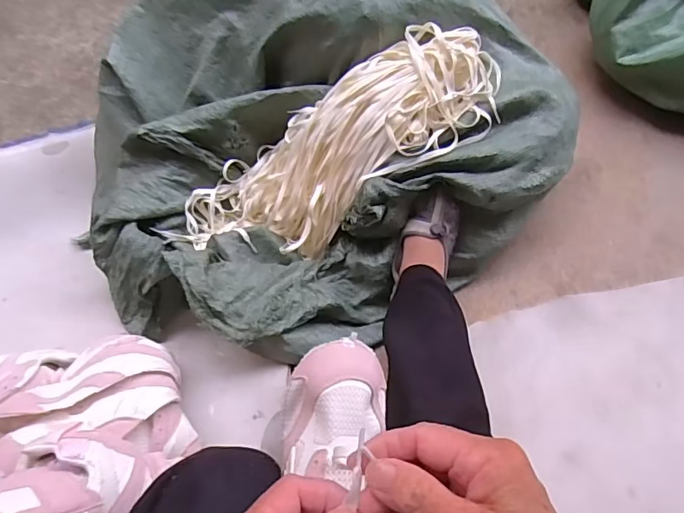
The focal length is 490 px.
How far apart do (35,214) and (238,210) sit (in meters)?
0.402

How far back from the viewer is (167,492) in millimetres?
396

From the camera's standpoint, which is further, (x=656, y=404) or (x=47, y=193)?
(x=47, y=193)

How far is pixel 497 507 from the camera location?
0.217 m

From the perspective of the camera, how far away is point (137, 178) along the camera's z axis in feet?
2.641

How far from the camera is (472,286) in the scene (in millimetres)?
842

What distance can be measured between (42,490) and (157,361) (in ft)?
0.731

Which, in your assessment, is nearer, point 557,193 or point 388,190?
point 388,190

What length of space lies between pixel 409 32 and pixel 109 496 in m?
0.690

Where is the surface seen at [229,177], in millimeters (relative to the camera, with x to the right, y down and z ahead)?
(-190, -134, 834)

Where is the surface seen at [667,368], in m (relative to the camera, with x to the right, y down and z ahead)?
(0.491, 0.170, 0.745)

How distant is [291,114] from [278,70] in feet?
0.236

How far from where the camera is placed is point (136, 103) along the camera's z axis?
815mm

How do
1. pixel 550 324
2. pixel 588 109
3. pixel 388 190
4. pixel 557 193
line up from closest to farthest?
pixel 388 190, pixel 550 324, pixel 557 193, pixel 588 109

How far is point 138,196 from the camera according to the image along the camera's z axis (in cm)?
79.2

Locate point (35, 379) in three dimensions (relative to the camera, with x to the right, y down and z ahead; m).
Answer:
(-0.409, 0.164, 0.659)

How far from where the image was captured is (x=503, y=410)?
706 mm

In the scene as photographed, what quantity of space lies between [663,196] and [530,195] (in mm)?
359

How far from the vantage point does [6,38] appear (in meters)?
1.247

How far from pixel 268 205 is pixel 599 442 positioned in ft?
1.981

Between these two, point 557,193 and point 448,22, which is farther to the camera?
point 557,193

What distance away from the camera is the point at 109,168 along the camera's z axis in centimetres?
86.9

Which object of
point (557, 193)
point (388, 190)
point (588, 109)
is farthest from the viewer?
point (588, 109)
